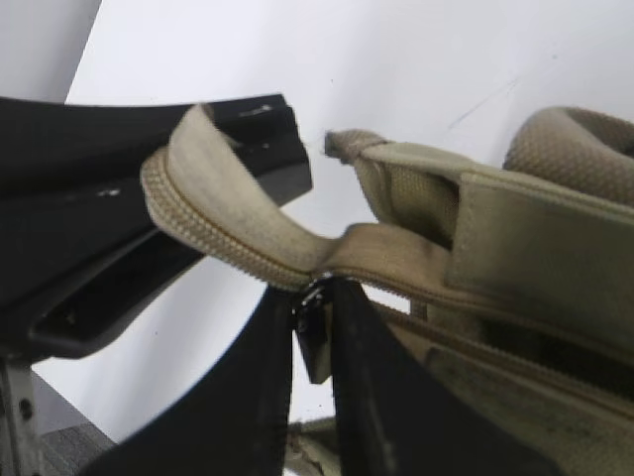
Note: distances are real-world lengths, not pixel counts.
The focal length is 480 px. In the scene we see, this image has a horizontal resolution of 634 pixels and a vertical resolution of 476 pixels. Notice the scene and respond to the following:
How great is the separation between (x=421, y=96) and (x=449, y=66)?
0.082ft

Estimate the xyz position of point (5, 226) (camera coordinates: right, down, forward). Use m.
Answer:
(-0.068, 0.001, 0.106)

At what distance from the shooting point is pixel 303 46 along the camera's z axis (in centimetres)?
37.5

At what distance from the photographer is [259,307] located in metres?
0.102

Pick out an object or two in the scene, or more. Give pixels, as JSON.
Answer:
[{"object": "bag", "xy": [534, 249]}]

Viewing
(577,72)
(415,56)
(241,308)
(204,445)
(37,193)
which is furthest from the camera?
(241,308)

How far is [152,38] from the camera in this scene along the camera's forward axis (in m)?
0.457

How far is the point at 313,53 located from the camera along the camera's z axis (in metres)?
0.371

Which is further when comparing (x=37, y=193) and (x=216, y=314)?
(x=216, y=314)

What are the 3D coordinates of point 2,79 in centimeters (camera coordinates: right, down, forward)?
(-35.0, -15.5, 54.1)

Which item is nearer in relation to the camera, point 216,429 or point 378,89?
point 216,429

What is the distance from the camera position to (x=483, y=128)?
1.002 ft

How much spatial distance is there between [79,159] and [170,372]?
34.0 centimetres

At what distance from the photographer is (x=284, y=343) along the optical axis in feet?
0.296

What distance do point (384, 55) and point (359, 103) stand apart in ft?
0.122

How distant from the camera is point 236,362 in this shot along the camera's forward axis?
0.271 ft

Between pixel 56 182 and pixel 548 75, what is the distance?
27.6cm

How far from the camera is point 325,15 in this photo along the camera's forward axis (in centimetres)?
36.7
